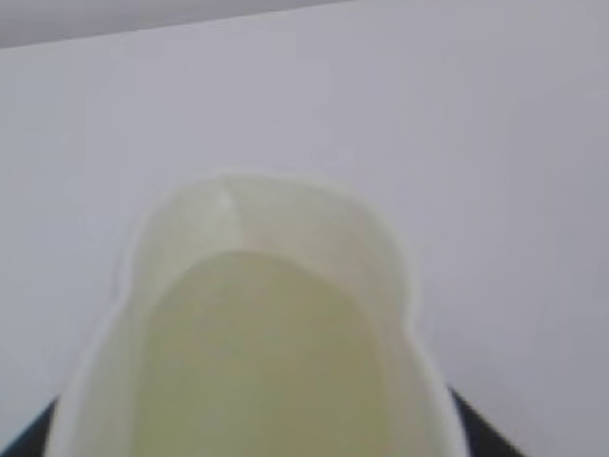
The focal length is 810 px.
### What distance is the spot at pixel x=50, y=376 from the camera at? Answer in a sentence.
Relative to the camera, the spot at pixel x=50, y=376 sits at a depth of 21.6 centimetres.

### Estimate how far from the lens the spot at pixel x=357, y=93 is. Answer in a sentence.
The distance between the lens and the spot at pixel x=357, y=93 is 34.1 centimetres.

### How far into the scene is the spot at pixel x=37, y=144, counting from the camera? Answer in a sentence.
From where the picture was taken, the spot at pixel x=37, y=144 is about 30.5 centimetres away.

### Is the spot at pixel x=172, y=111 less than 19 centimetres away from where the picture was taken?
no

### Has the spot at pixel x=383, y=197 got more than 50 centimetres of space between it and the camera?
no

